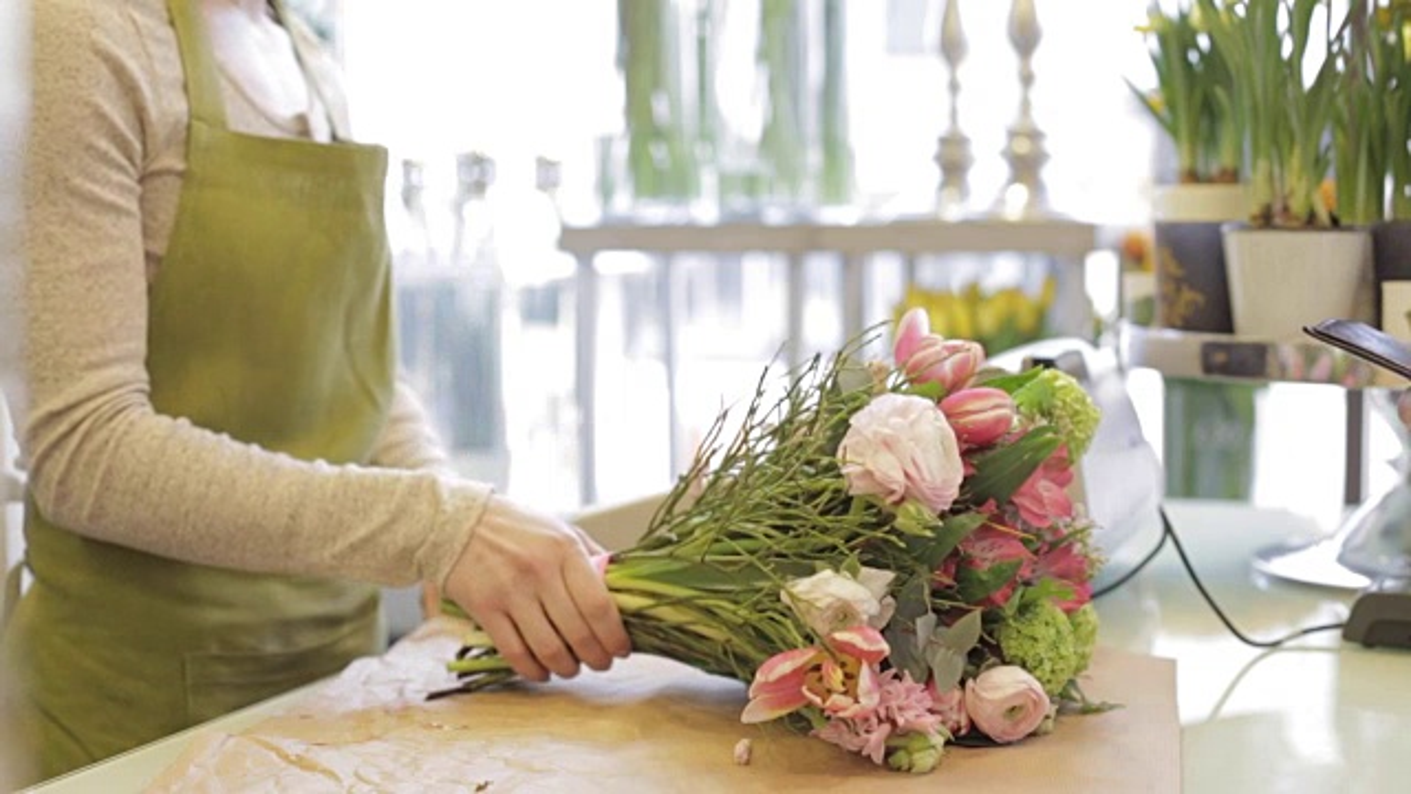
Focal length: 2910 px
For the bouquet of flowers, the width is 27 cm.
From one end to the other, the flower pot at (1193, 254) is roughly 12 cm.
Measured from the camera, the flower pot at (1193, 254) is 243 cm away.
